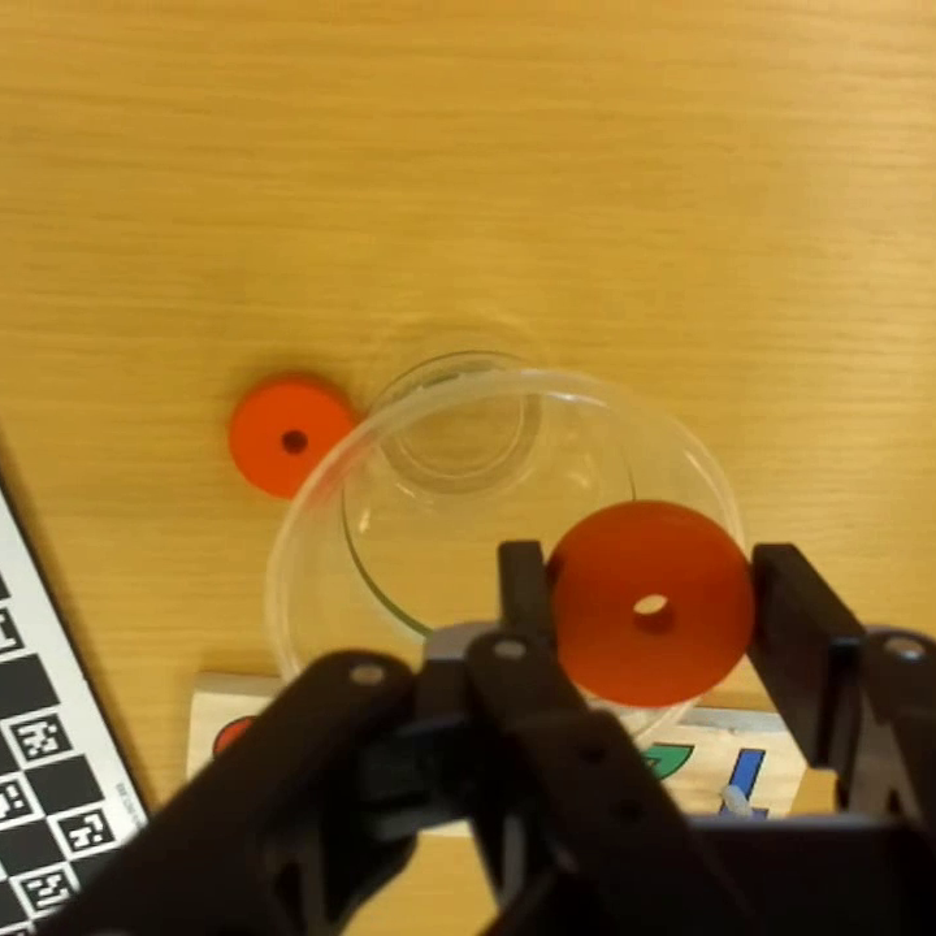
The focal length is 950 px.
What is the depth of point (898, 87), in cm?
26.3
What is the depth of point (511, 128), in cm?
25.6
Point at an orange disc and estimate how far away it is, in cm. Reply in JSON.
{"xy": [650, 576], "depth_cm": 16.4}
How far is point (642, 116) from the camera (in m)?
0.26
